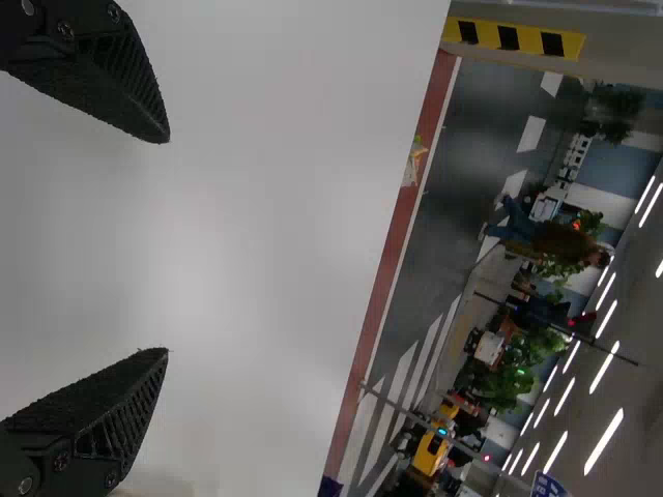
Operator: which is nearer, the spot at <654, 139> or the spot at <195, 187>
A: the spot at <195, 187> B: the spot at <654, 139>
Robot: A: the spot at <195, 187>
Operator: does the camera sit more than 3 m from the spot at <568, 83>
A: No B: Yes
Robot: B: Yes
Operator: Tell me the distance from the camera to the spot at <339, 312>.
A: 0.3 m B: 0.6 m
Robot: B: 0.6 m
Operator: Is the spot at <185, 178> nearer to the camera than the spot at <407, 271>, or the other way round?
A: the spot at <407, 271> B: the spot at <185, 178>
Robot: B: the spot at <185, 178>
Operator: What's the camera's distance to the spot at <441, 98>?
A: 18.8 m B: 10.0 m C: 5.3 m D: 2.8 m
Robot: D: 2.8 m
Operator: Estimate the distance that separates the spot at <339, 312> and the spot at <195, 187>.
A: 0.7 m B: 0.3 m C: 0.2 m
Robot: B: 0.3 m
